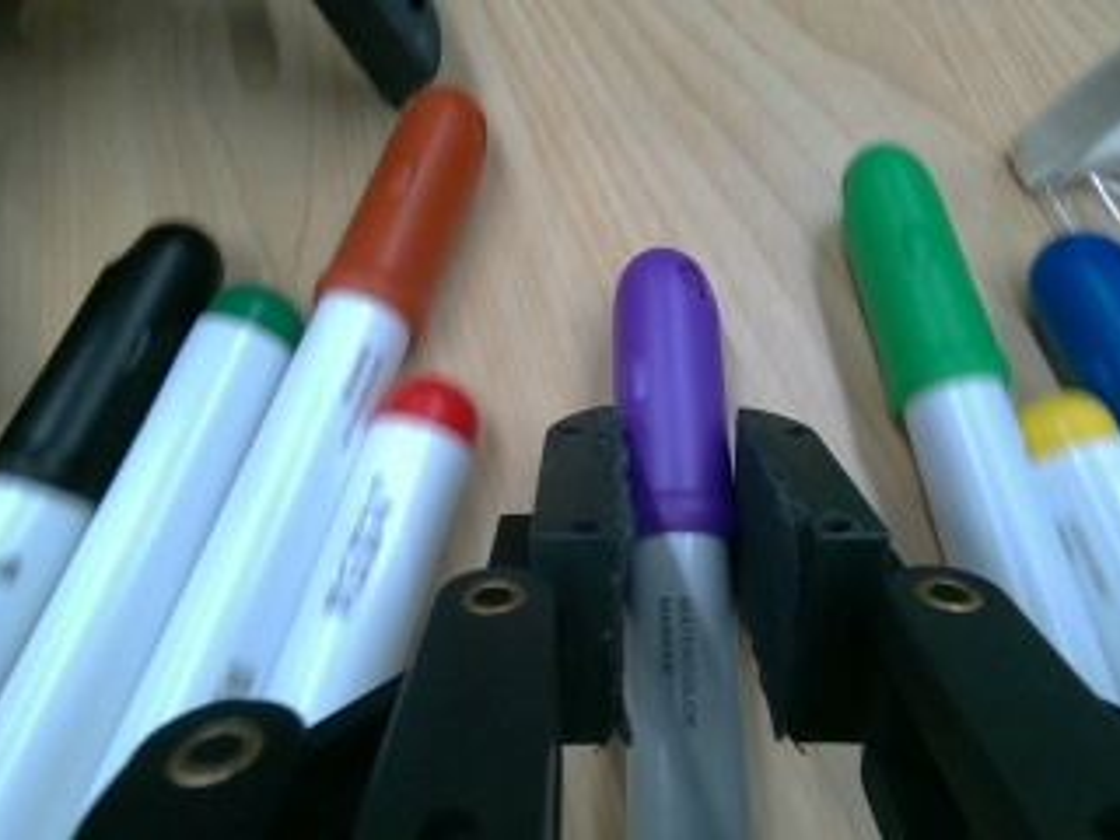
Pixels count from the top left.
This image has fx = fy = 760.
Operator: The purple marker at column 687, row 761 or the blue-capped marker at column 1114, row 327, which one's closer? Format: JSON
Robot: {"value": "purple marker"}
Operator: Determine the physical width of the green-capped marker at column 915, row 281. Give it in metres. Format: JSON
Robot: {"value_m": 0.015}
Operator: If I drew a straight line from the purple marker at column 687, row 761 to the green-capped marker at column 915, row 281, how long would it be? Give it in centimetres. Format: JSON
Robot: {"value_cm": 7.6}
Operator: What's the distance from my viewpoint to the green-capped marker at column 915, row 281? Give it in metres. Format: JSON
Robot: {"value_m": 0.113}
